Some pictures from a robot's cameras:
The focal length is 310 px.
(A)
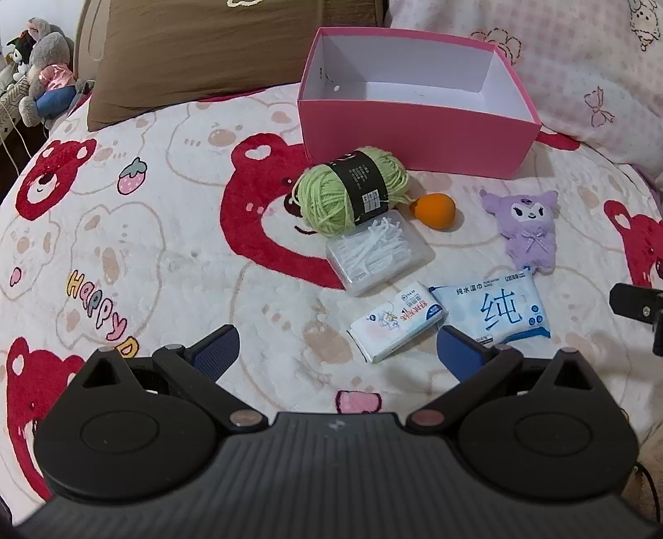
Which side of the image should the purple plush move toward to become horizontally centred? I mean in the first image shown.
left
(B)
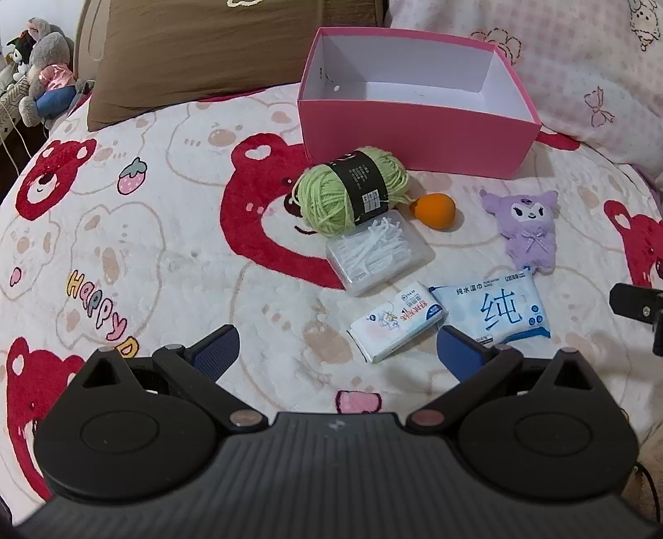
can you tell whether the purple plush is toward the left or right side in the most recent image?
right
